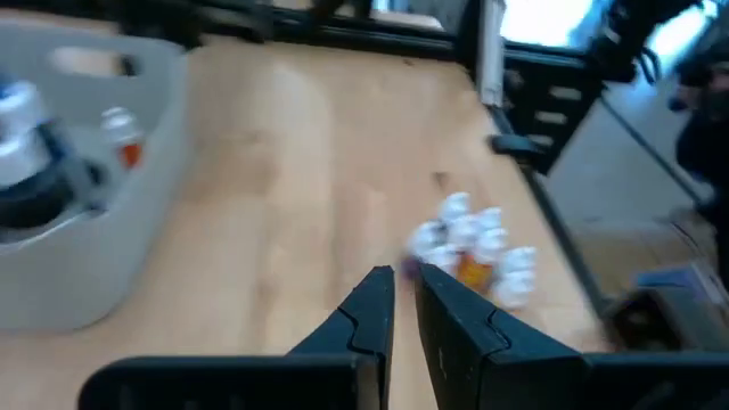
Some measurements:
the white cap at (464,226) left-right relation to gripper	right
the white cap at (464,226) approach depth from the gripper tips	126 mm
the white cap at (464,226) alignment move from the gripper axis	right by 52 mm, down by 37 mm
